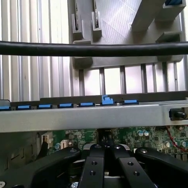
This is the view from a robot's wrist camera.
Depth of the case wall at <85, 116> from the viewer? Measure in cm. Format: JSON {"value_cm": 12.1}
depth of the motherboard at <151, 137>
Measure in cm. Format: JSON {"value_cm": 26.6}
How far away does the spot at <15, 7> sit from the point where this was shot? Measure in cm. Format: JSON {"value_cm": 31.3}
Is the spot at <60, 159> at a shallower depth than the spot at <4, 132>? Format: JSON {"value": true}
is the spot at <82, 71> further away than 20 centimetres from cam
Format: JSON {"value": true}
